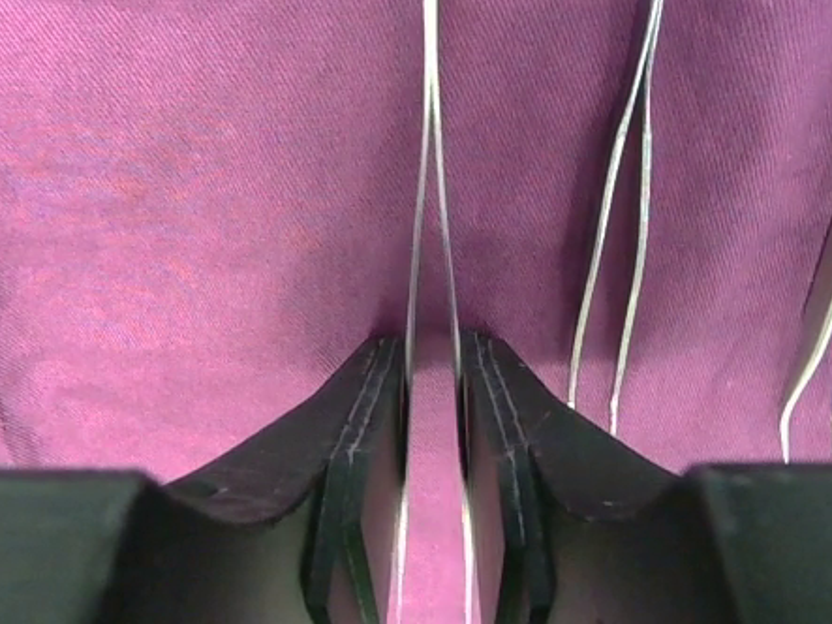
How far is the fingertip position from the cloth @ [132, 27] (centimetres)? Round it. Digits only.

8

